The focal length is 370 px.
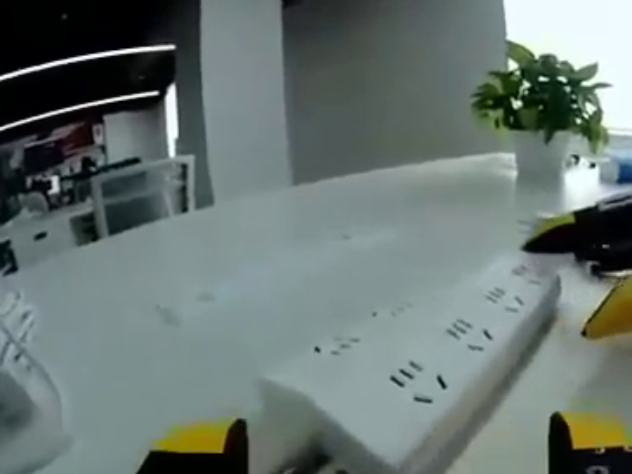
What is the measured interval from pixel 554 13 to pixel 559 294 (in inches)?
92.55

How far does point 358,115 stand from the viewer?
277.3cm

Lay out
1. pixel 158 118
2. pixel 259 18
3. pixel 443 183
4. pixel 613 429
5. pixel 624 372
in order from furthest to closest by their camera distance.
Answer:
pixel 158 118 > pixel 259 18 > pixel 443 183 > pixel 624 372 > pixel 613 429

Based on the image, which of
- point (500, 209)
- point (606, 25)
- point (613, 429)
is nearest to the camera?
point (613, 429)

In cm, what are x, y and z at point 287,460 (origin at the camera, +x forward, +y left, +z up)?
(14.1, 1.7, -9.8)

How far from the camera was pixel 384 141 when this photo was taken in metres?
2.67

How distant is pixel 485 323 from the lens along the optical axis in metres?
0.18

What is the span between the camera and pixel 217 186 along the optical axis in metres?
2.70

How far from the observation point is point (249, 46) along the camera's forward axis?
2542 millimetres

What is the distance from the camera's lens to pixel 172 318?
29.5cm

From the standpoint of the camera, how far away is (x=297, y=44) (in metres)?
3.01

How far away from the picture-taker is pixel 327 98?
115.96 inches

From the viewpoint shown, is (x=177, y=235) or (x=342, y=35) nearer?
(x=177, y=235)

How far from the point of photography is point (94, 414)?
0.18 m

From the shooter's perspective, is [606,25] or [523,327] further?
[606,25]

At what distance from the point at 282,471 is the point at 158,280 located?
308 millimetres

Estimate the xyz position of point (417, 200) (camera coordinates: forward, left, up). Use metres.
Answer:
(0.617, -0.174, 0.064)

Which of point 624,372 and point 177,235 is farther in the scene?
point 177,235

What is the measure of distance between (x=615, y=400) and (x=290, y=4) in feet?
11.93

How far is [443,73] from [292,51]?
4.972 feet

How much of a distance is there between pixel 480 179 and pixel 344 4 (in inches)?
99.16

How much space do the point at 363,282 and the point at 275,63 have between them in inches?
110.70

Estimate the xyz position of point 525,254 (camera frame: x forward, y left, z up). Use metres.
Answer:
(0.249, -0.160, -0.013)
